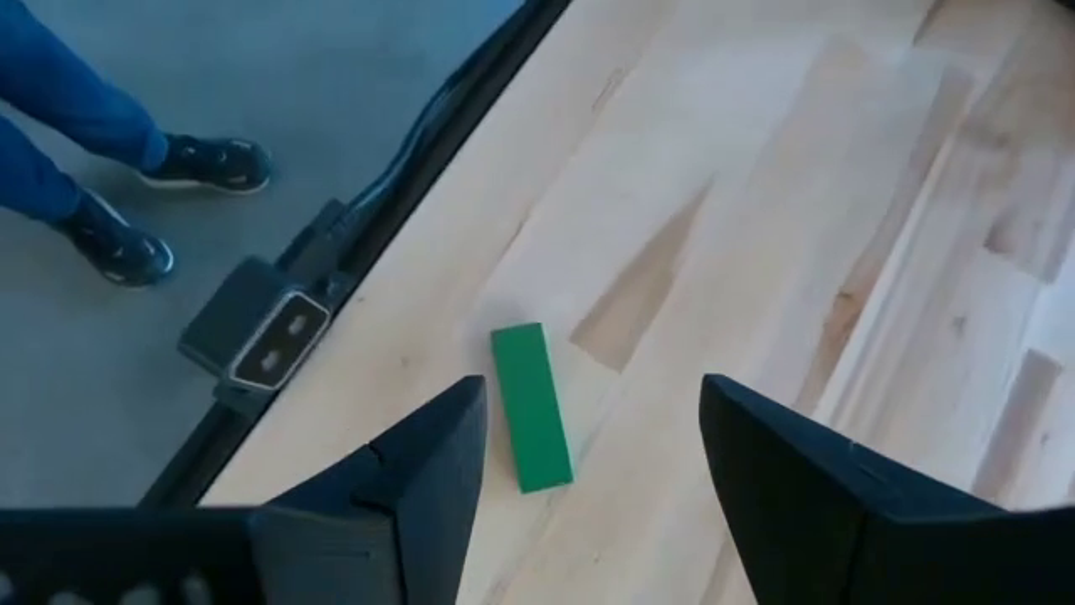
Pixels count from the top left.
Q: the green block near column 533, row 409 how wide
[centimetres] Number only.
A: 2.5
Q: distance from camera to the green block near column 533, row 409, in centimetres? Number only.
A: 25.1
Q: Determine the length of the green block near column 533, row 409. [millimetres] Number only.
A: 75
